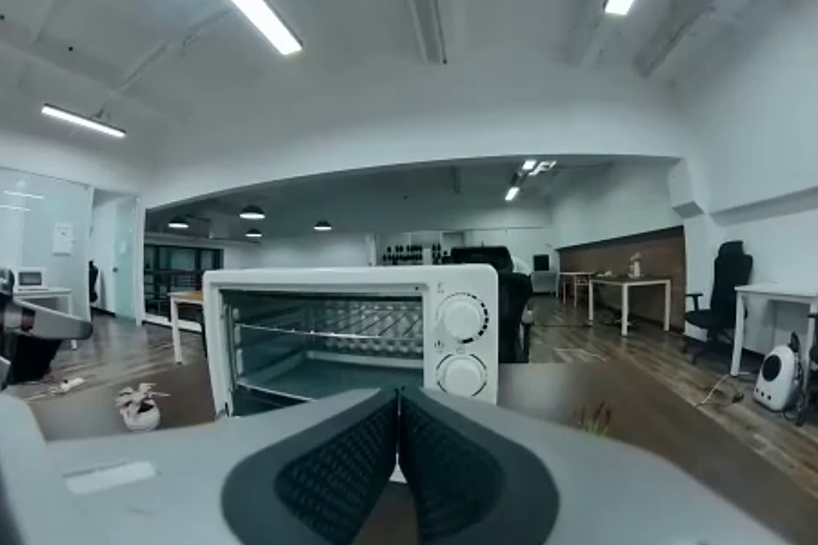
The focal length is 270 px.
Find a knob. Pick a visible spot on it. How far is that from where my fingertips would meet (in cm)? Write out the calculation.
Where the fingertips would meet: at (381, 382), depth ≈ 10.7 cm
Knob: at (462, 373), depth ≈ 26.4 cm
Ahead = object depth - fingertip depth = 26.4 - 10.7 = 15.7 cm
Right of the fingertips ≈ 7.2 cm
Down from the fingertips ≈ 7.0 cm
Total distance = sqrt(ahead^2 + right^2 + down^2) = sqrt(15.7^2 + 7.2^2 + 7.0^2) = 18.6 cm
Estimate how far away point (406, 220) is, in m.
4.354
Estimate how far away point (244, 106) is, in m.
3.071
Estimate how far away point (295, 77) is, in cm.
286.6
